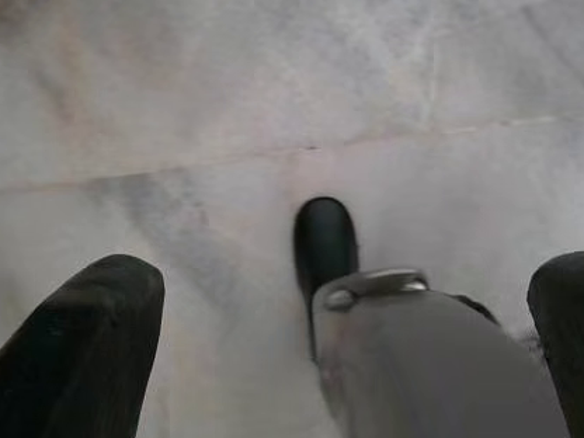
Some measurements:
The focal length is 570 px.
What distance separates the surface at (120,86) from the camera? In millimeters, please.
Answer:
About 608 mm
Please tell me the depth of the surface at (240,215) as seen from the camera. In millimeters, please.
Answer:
About 616 mm
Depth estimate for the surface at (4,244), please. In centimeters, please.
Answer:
About 61.7 cm
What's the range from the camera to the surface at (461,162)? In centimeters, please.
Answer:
About 61.9 cm
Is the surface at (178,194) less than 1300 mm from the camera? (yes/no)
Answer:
Yes
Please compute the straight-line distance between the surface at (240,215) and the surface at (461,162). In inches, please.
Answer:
About 9.7 in
